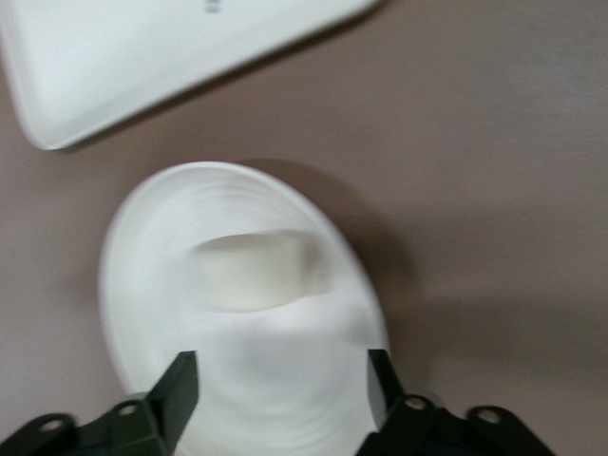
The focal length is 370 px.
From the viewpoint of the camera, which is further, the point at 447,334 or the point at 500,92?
the point at 447,334

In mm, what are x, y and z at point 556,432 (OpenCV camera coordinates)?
(115, 94, 168)

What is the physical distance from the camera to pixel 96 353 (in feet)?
1.030

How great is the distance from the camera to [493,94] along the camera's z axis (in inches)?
6.21

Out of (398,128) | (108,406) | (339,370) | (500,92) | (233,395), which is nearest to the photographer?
(500,92)

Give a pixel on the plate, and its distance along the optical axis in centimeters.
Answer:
(247, 381), 23.7 centimeters

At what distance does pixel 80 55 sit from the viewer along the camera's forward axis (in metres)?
0.255

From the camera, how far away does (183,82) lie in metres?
0.218

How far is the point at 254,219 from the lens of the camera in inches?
8.19

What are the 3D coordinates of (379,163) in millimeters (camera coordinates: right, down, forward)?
(37, -33, 184)

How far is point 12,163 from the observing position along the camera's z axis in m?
0.321

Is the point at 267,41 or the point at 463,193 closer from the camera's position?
the point at 463,193

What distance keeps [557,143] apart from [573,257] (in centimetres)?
4.9

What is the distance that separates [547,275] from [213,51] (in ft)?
0.670

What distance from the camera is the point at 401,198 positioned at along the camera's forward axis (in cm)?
18.2

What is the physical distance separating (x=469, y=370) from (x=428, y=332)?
0.087 ft

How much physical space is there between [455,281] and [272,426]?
147mm

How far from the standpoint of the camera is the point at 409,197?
18.1cm
